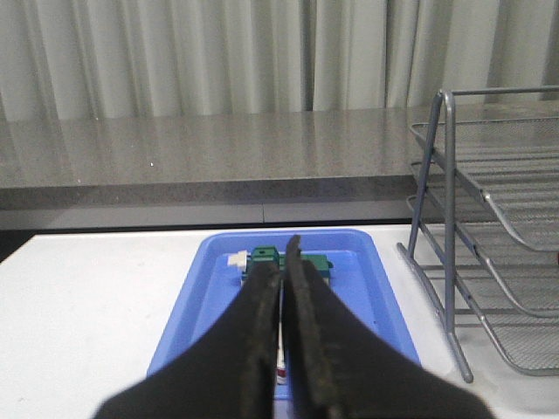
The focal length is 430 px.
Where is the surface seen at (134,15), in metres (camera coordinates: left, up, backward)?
(0.389, 0.469, -1.157)

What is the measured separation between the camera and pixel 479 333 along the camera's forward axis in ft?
1.622

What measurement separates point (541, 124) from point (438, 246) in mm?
297

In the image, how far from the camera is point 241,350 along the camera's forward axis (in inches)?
2.81

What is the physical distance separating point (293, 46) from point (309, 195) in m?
0.588

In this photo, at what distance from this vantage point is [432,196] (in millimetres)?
539

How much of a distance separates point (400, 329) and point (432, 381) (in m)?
0.426

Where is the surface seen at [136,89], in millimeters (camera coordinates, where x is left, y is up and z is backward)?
(423, 297, -1268)

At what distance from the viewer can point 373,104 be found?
1240 mm

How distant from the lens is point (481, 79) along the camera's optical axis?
120.0cm

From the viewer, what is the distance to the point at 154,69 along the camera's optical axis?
3.905 ft

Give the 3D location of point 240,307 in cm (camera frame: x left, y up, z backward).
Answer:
(0.8, -2.5, -9.0)

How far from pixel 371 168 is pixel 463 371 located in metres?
0.391

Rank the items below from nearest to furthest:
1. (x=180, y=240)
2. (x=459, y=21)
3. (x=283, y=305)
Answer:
(x=283, y=305), (x=180, y=240), (x=459, y=21)

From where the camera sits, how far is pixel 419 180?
22.02 inches

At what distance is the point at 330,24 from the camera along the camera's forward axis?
3.821ft

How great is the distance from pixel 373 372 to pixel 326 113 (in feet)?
3.875

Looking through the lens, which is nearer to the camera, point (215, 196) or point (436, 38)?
point (215, 196)

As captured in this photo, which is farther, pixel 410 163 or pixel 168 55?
pixel 168 55

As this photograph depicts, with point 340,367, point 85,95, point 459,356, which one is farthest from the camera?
point 85,95

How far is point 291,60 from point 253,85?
12.5cm

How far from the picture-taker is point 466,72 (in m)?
1.216

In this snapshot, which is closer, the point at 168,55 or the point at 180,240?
the point at 180,240
